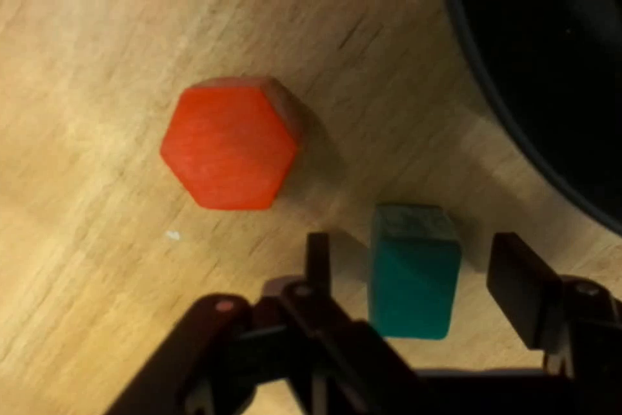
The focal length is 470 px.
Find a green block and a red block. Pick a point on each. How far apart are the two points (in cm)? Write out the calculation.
Green block: pixel (416, 246), depth ≈ 13.9 cm
Red block: pixel (232, 136), depth ≈ 12.7 cm
Difference across the image ≈ 6.0 cm
Depth difference = 13.9 - 12.7 = 1.2 cm
Straight-line distance = √(difference across the image² + depth difference²) = √(6.0² + 1.2²) = 6.1 cm
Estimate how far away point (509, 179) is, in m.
0.161
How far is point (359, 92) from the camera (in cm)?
15.2
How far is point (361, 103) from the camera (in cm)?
15.3
